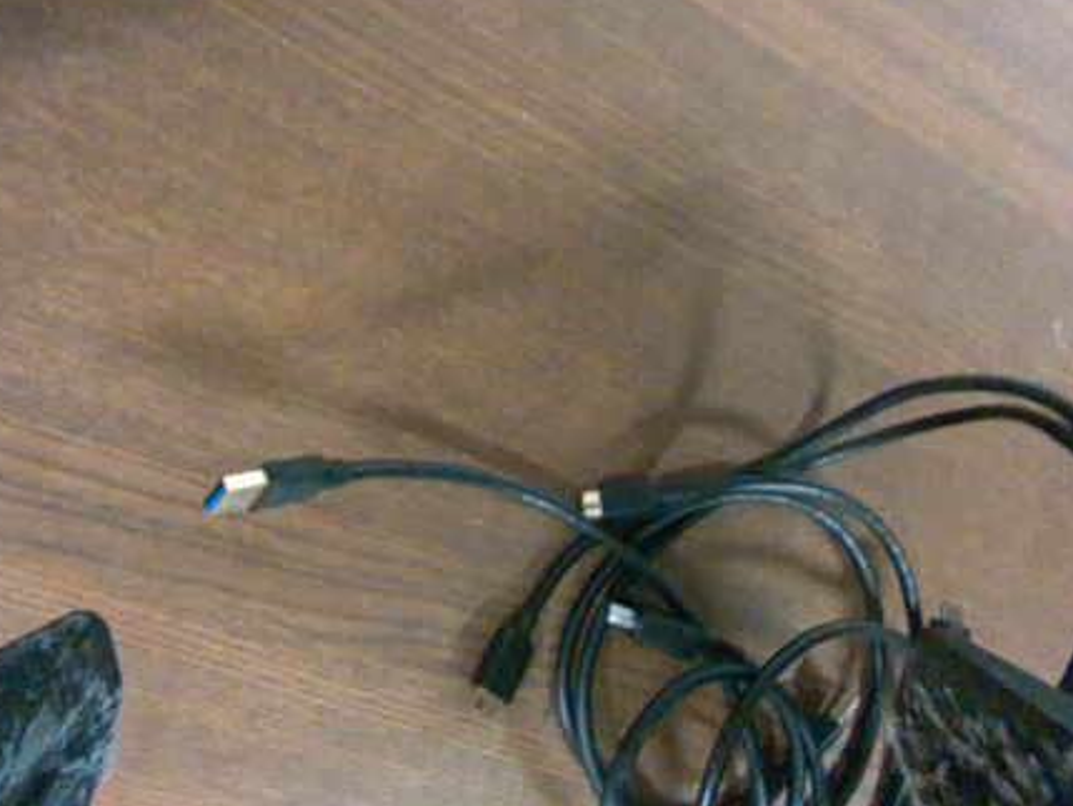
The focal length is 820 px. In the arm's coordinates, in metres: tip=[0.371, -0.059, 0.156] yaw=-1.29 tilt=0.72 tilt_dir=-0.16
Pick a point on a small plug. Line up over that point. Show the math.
Small plug: pixel (286, 481)
Where the gripper would land: (332, 582)
Offset right in the image ≈ -0.016 m
Offset up in the image ≈ 0.030 m
Image right, in the arm's axes = (cos(yaw), sin(yaw)) = (cos(-1.29), sin(-1.29)) = (0.277, -0.961)
Image up, in the arm's axes = (-sin(yaw), cos(yaw)) = (0.961, 0.277)
Move = offset right × image right + offset up × image up = -0.016 × (0.277, -0.961) + 0.030 × (0.961, 0.277) = (0.024, 0.024) m
Goal = tip + move = (0.371, -0.059) + (0.024, 0.024) = (0.395, -0.035) m
Length of the move = √(0.024² + 0.024²) = 0.034 m
Lined up to begin with (within 0.02 m)? 0.034 ≥ 0.02, so no
